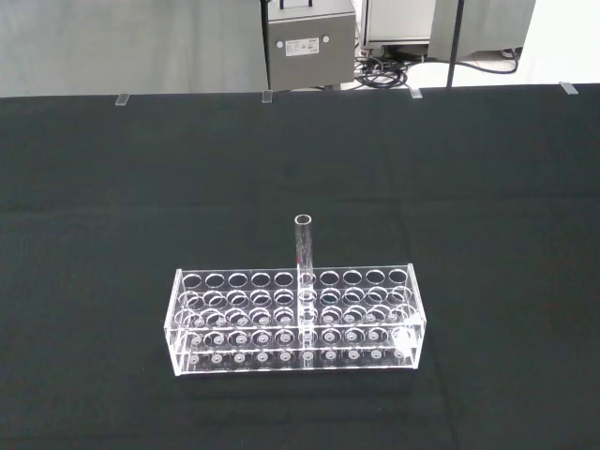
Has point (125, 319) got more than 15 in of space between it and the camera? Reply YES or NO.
YES.
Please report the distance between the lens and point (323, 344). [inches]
Roughly 22.9 in.
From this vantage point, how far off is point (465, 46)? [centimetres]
Approximately 241.5 cm.
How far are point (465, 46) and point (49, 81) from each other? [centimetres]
168.1 cm or so.
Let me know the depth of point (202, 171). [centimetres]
About 87.2 cm.
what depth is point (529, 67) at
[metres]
Somewhere near 1.758 m.
